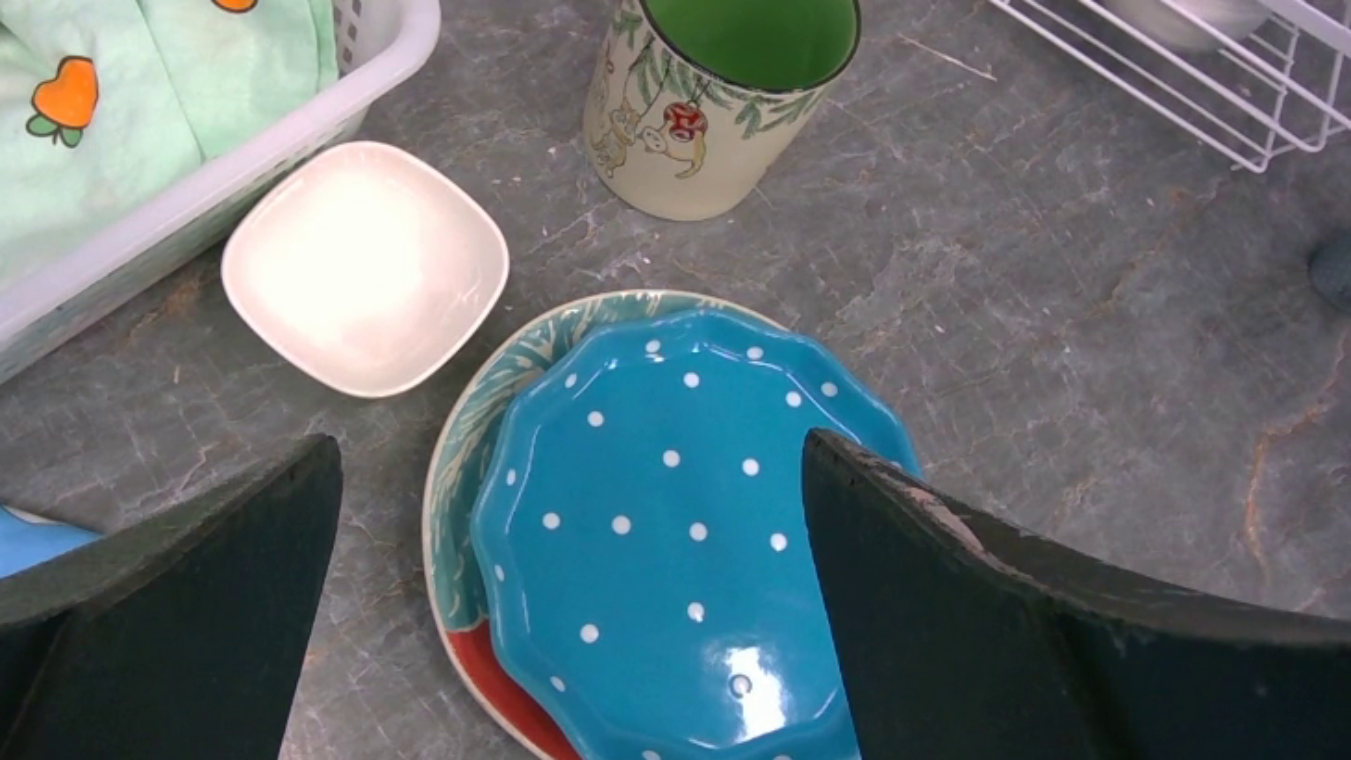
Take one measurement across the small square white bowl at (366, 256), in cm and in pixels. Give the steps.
Physical size ~ 10.2 cm
Edges: (282, 353), (452, 182)
Size in pixels = sqrt((452 - 282)**2 + (353 - 182)**2) = 241 px
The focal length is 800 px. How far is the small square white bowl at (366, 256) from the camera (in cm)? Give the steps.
Depth = focal length * physical size / size in pixels = 800 * 10.2 / 241 = 33.9 cm
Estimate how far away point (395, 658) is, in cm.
32.5
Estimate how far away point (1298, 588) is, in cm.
42.2
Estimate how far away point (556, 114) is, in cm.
42.7
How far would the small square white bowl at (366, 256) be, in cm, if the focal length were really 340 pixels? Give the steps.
Depth = focal length * physical size / size in pixels = 340 * 10.2 / 241 = 14.4 cm
